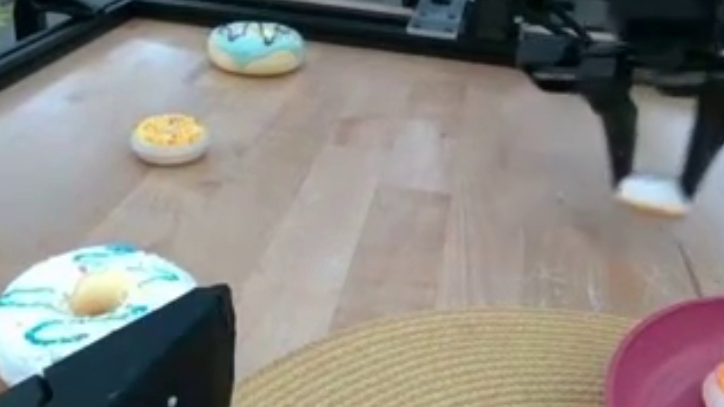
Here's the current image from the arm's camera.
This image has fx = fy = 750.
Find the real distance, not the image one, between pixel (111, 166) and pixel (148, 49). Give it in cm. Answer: about 23.7cm
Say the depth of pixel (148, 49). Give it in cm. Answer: about 69.3cm
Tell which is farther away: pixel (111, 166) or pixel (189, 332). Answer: pixel (111, 166)
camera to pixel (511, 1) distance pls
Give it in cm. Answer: about 71.7cm
